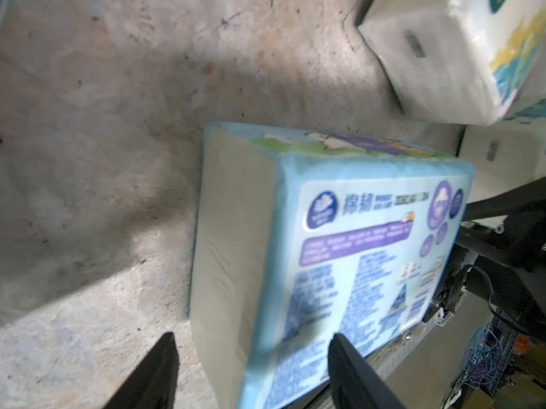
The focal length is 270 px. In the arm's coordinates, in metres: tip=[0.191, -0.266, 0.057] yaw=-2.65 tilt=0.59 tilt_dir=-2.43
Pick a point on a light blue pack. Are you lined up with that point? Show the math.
Light blue pack: pixel (331, 215)
Going straight down, the gripper lands at: (253, 341)
Offset right in the image: about 0.028 m
Offset up in the image: about 0.041 m
Image right, in the arm's axes = (cos(yaw), sin(yaw)) = (cos(-2.65), sin(-2.65)) = (-0.882, -0.472)
Image up, in the arm's axes = (-sin(yaw), cos(yaw)) = (0.472, -0.882)
Move = offset right * image right + offset up * image up = 0.028 * (-0.882, -0.472) + 0.041 * (0.472, -0.882) = (-0.005, -0.049) m
Target = tip + move = (0.191, -0.266) + (-0.005, -0.049) = (0.186, -0.315) m
Length of the move = sqrt((-0.005)^2 + (-0.049)^2) = 0.049 m
Lined up (within 0.02 m)? 0.049 >= 0.02, so no
